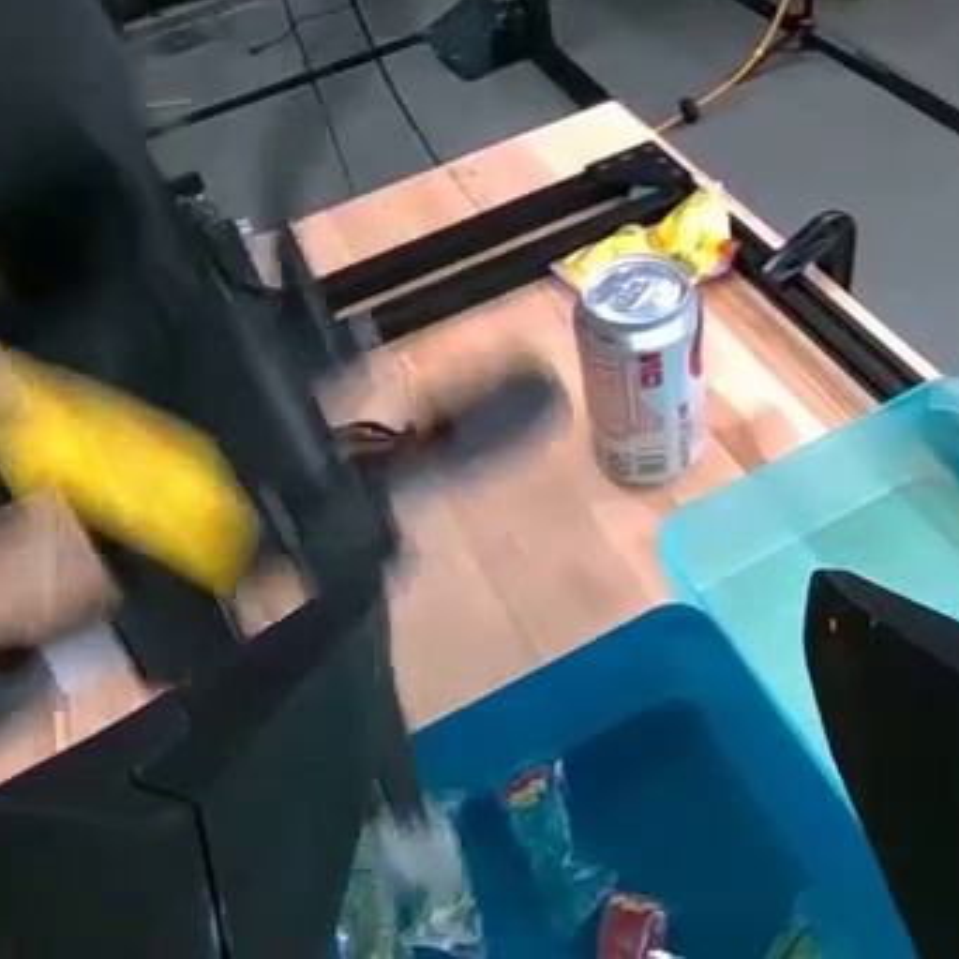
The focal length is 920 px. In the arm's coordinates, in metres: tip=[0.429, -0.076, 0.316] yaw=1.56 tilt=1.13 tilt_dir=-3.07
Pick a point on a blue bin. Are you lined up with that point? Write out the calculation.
Blue bin: at (710, 816)
Spot straight below the gripper: below the image
Gap right in the image ≈ 0.020 m
Gap up in the image ≈ 0.098 m
Image right, in the arm's axes = (cos(yaw), sin(yaw)) = (cos(1.56), sin(1.56)) = (0.011, 1.000)
Image up, in the arm's axes = (-sin(yaw), cos(yaw)) = (-1.000, 0.011)
Move = gap right · image right + gap up · image up = 0.020 · (0.011, 1.000) + 0.098 · (-1.000, 0.011) = (-0.098, 0.021) m
Goal = tip + move = (0.429, -0.076) + (-0.098, 0.021) = (0.331, -0.055) m
Distance to move = √((-0.098)² + 0.021²) = 0.100 m
Lined up (within 0.02 m)? 0.100 ≥ 0.02, so no
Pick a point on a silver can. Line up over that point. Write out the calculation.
Silver can: at (639, 299)
Spot straight below the gripper: below the image
Gap right in the image ≈ 0.015 m
Gap up in the image ≈ 0.303 m
Image right, in the arm's axes = (cos(yaw), sin(yaw)) = (cos(1.56), sin(1.56)) = (0.011, 1.000)
Image up, in the arm's axes = (-sin(yaw), cos(yaw)) = (-1.000, 0.011)
Move = gap right · image right + gap up · image up = 0.015 · (0.011, 1.000) + 0.303 · (-1.000, 0.011) = (-0.303, 0.018) m
Goal = tip + move = (0.429, -0.076) + (-0.303, 0.018) = (0.126, -0.058) m
Distance to move = √((-0.303)² + 0.018²) = 0.304 m
Already lined up (within 0.02 m)? 0.304 ≥ 0.02, so no
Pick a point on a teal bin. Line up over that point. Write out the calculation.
Teal bin: at (929, 499)
Spot straight below the gripper: below the image
Gap right in the image ≈ 0.158 m
Gap up in the image ≈ 0.259 m
Image right, in the arm's axes = (cos(yaw), sin(yaw)) = (cos(1.56), sin(1.56)) = (0.011, 1.000)
Image up, in the arm's axes = (-sin(yaw), cos(yaw)) = (-1.000, 0.011)
Move = gap right · image right + gap up · image up = 0.158 · (0.011, 1.000) + 0.259 · (-1.000, 0.011) = (-0.257, 0.161) m
Goal = tip + move = (0.429, -0.076) + (-0.257, 0.161) = (0.172, 0.085) m
Distance to move = √((-0.257)² + 0.161²) = 0.303 m
Already lined up (within 0.02 m)? 0.303 ≥ 0.02, so no
